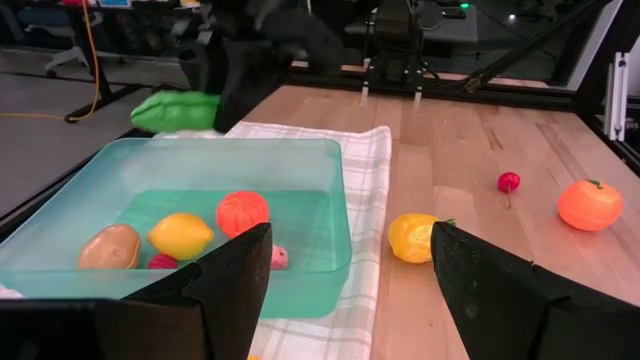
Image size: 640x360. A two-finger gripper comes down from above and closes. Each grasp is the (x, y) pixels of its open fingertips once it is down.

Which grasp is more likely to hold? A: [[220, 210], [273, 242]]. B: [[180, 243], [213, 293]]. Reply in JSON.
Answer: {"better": "A", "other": "misses"}

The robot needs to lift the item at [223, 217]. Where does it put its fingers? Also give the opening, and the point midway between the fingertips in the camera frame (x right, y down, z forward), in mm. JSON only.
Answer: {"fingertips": [[212, 231], [275, 218]], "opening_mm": 64, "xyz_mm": [-80, 42, 331]}

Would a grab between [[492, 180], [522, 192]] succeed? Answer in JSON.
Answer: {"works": true}

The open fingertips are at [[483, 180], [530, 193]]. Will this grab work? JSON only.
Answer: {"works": true}

